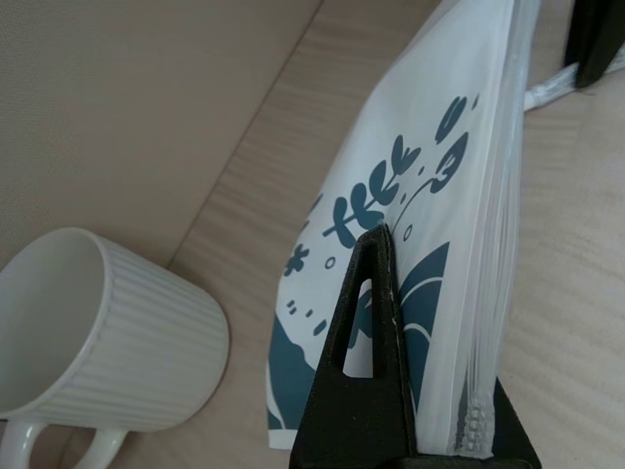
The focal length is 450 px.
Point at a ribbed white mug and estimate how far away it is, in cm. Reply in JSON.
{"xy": [93, 335], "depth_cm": 19.7}
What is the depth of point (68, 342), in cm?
27.0
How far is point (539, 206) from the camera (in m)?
0.242
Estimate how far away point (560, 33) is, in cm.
27.8
